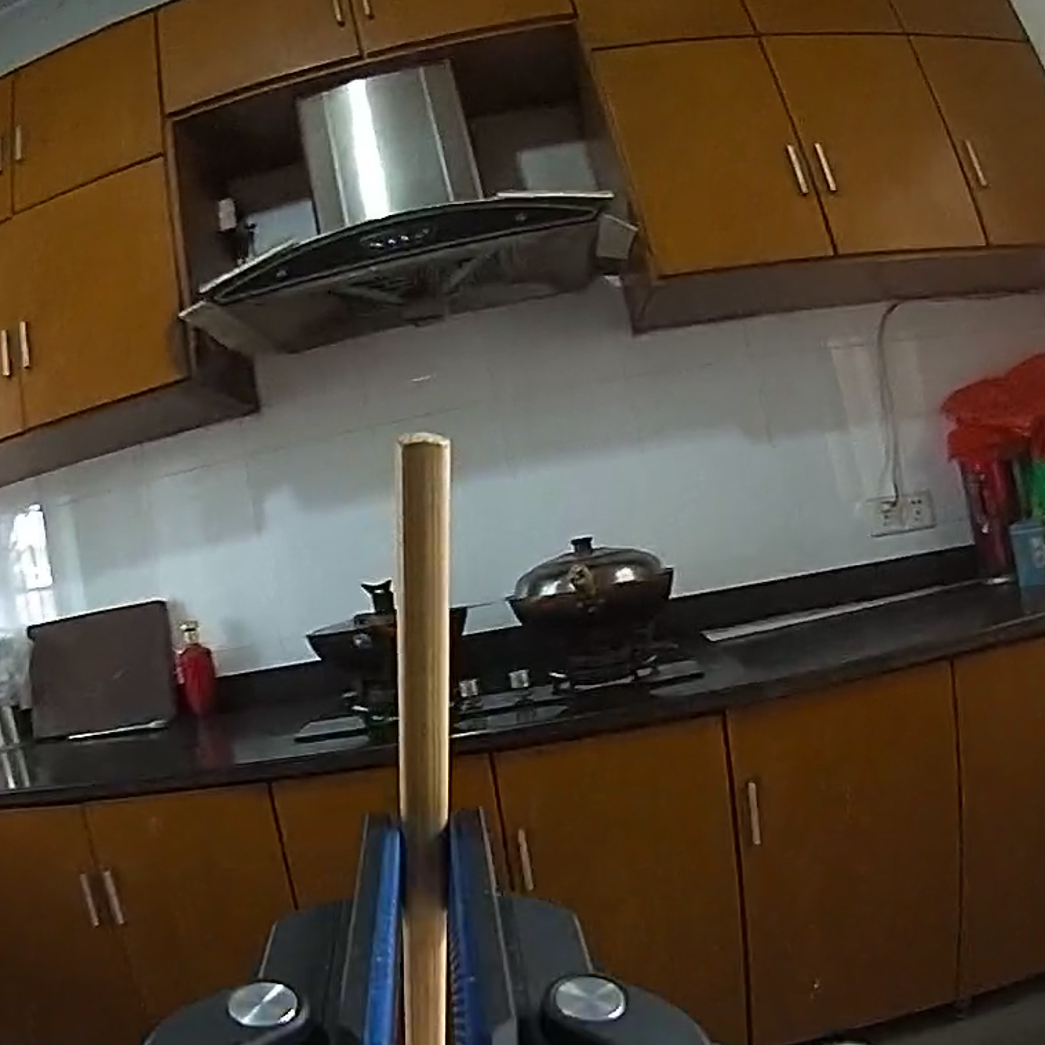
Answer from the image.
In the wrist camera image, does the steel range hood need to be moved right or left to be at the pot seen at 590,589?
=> right
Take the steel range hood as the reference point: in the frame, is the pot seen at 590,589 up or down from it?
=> down
